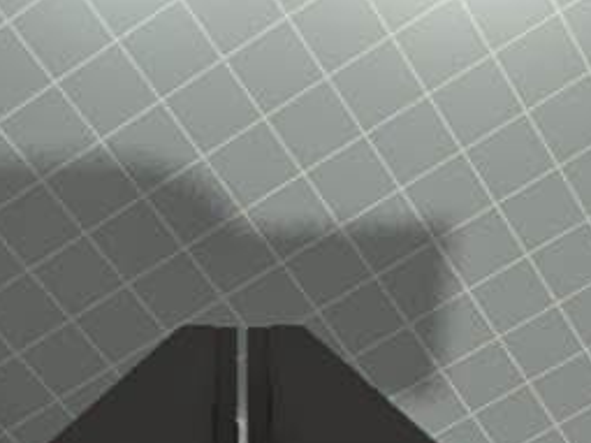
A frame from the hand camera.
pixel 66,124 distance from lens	10.4 cm
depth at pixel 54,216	10.8 cm
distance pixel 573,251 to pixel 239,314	4.2 cm
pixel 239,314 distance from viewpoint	11.8 cm
